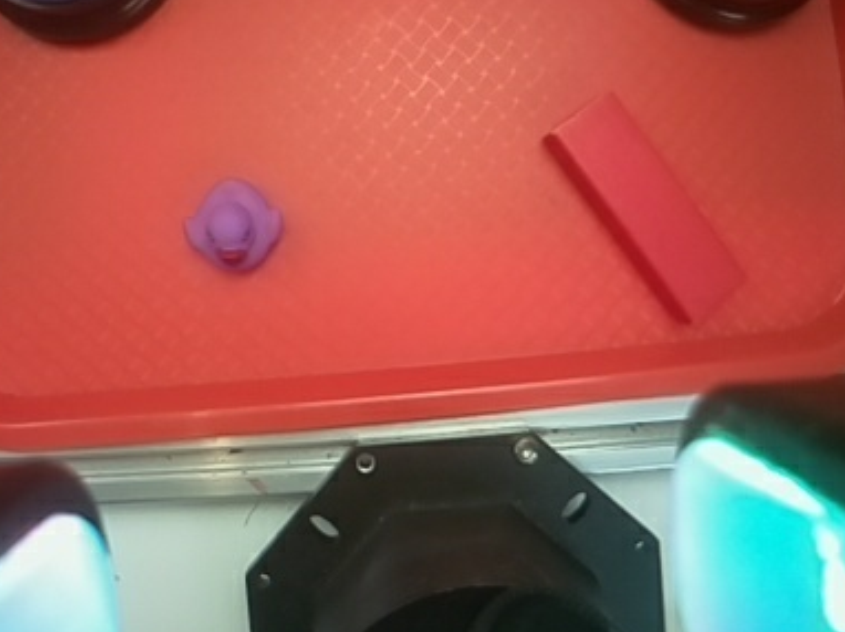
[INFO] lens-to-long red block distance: 28.8cm
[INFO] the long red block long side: 9.4cm
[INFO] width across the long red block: 3.3cm
